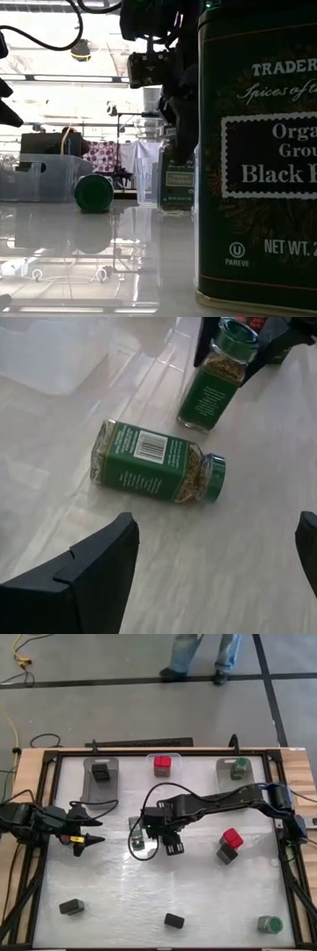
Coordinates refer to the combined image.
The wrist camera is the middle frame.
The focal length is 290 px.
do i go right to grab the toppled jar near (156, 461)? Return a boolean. False
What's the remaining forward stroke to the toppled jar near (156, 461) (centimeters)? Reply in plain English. The along-axis distance from the fingertips to the toppled jar near (156, 461) works out to 11.8 cm.
